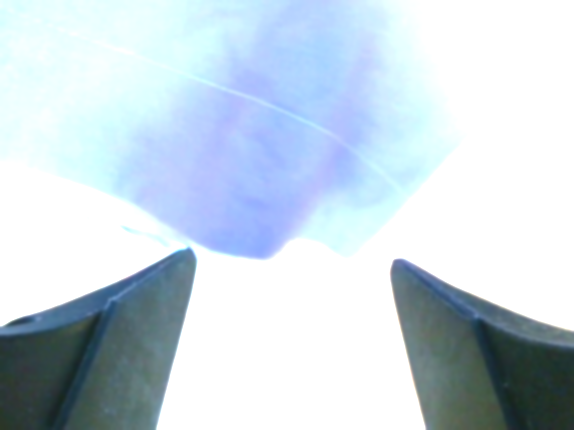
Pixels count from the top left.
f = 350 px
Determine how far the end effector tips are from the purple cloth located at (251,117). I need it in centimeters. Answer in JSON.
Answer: {"result_cm": 6.4}
